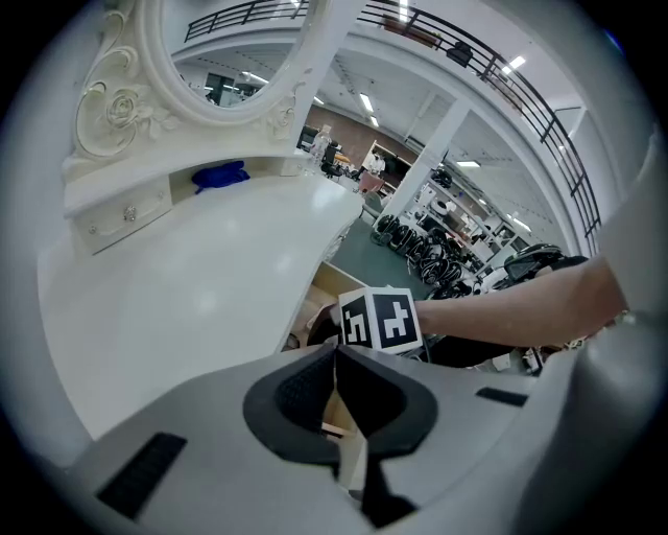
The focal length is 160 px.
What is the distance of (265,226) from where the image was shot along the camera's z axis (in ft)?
0.98

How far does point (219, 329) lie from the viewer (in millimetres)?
148

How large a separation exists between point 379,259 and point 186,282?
2.02 meters

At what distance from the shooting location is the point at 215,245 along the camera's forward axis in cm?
21.8

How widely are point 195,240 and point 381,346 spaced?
295 mm

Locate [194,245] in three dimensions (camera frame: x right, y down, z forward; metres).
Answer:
(-0.215, -0.035, 0.199)

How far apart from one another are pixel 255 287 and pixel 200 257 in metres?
0.10

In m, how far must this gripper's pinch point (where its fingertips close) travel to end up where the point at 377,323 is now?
0.04

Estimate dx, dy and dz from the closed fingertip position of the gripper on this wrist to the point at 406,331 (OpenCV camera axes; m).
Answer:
(0.065, 0.010, 0.032)

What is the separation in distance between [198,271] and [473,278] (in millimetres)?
3423

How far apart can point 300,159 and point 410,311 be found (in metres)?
0.63

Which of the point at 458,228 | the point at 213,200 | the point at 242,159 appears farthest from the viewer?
the point at 458,228

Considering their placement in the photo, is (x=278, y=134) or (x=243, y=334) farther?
(x=278, y=134)

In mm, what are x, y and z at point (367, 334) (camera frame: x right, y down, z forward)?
(33, 63, 139)

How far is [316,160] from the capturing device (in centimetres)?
62.5

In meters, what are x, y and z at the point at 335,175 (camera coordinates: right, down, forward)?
(0.084, -2.550, 3.975)

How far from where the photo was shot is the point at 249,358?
0.14 metres

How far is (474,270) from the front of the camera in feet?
8.00

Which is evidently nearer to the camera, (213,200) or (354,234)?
(213,200)

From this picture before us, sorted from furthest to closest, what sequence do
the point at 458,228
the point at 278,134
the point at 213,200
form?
the point at 458,228, the point at 278,134, the point at 213,200

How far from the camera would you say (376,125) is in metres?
3.60

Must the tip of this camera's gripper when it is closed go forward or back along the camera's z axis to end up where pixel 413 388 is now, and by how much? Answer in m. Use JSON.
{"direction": "back", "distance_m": 0.062}

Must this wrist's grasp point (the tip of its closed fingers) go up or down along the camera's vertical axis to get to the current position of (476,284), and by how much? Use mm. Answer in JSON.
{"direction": "down", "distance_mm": 247}

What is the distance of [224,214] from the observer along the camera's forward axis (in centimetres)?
27.0

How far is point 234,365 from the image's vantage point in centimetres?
13.2

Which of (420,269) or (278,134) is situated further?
(420,269)

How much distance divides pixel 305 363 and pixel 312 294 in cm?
33.6
